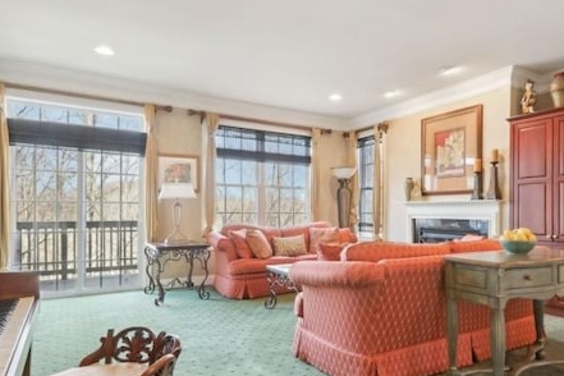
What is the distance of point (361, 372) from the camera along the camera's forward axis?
2369 mm

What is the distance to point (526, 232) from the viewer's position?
2.59 meters

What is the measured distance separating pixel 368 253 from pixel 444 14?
234 cm

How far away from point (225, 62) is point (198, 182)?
6.74 feet

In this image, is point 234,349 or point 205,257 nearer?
point 234,349

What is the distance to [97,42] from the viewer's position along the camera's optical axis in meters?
4.40

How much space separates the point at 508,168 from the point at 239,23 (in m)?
3.54

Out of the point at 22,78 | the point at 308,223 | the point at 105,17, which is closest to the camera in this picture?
the point at 105,17

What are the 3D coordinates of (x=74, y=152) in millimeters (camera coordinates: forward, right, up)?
(5638, -2761, 453)

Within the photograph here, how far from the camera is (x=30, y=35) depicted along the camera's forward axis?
4.28m

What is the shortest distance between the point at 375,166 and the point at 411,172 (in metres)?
0.76

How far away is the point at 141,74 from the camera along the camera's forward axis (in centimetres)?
540

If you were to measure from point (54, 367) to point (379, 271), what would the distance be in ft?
7.87

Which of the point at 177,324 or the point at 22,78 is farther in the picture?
the point at 22,78

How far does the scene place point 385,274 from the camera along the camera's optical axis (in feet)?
7.79

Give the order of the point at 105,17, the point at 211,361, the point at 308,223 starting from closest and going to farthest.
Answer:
the point at 211,361
the point at 105,17
the point at 308,223

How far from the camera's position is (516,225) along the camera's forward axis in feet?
14.9

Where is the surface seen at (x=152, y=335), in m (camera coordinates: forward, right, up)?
(1.68, -0.54, -0.62)

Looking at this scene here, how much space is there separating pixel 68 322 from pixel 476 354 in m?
3.81

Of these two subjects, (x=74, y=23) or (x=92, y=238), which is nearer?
(x=74, y=23)

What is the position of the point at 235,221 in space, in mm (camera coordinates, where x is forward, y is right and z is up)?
(6660, -745, -576)

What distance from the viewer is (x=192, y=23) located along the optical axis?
3.88 metres

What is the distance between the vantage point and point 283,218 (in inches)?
278
